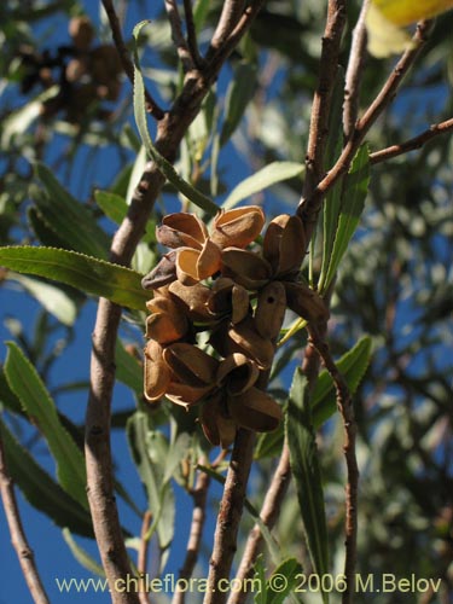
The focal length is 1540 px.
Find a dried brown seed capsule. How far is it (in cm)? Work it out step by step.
Pixel: (271, 309)
Opposite edges: (266, 337), (276, 282)
Apparent size = sqrt((276 - 266)**2 + (337 - 282)**2) = 56 px
Physical size ~ 1.3 cm
Distance = focal length * physical size / apparent size = 1540 * 1.3 / 56 = 35.8 cm
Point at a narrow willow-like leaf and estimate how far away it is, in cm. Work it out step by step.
Pixel: (337, 187)
Opposite edges: (320, 289), (340, 69)
Apparent size = sqrt((340 - 320)**2 + (289 - 69)**2) = 221 px
Physical size ~ 5.9 cm
Distance = focal length * physical size / apparent size = 1540 * 5.9 / 221 = 41.1 cm
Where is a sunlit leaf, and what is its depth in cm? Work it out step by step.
Pixel: (152, 149)
Opposite edges: (135, 25), (213, 214)
Apparent size = sqrt((213 - 135)**2 + (214 - 25)**2) = 204 px
Physical size ~ 5.2 cm
Distance = focal length * physical size / apparent size = 1540 * 5.2 / 204 = 39.3 cm
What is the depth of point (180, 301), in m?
0.37
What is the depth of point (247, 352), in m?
0.37
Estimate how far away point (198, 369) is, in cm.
36.9
